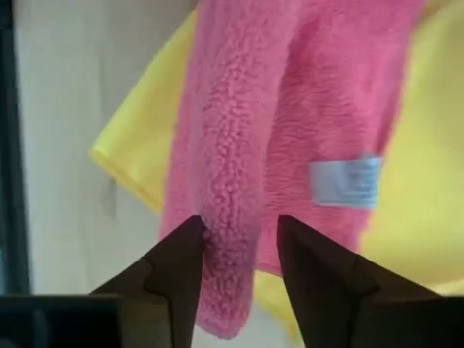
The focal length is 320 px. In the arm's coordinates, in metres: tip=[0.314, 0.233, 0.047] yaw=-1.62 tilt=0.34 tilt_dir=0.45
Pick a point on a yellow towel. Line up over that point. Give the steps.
Yellow towel: at (449, 231)
Going straight down, the gripper lands at: (245, 228)
Error right in the picture ~ 0.090 m
Error up in the picture ~ -0.009 m
Picture right, in the arm's axes = (cos(yaw), sin(yaw)) = (cos(-1.62), sin(-1.62)) = (-0.049, -0.999)
Picture up, in the arm's axes = (-sin(yaw), cos(yaw)) = (0.999, -0.049)
Move = error right * picture right + error up * picture up = 0.090 * (-0.049, -0.999) + (-0.009) * (0.999, -0.049) = (-0.013, -0.089) m
New position = tip + move = (0.314, 0.233) + (-0.013, -0.089) = (0.301, 0.144) m
Length of the move = sqrt((-0.013)**2 + (-0.089)**2) = 0.090 m
Lined up already (within 0.02 m)? 0.090 >= 0.02, so no
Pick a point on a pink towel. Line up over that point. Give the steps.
Pink towel: at (314, 46)
Going straight down, the gripper lands at: (245, 228)
Error right in the picture ~ 0.025 m
Error up in the picture ~ 0.068 m
Picture right, in the arm's axes = (cos(yaw), sin(yaw)) = (cos(-1.62), sin(-1.62)) = (-0.049, -0.999)
Picture up, in the arm's axes = (-sin(yaw), cos(yaw)) = (0.999, -0.049)
Move = error right * picture right + error up * picture up = 0.025 * (-0.049, -0.999) + 0.068 * (0.999, -0.049) = (0.067, -0.028) m
New position = tip + move = (0.314, 0.233) + (0.067, -0.028) = (0.381, 0.205) m
Length of the move = sqrt(0.067**2 + (-0.028)**2) = 0.073 m
Lined up already (within 0.02 m)? 0.073 >= 0.02, so no
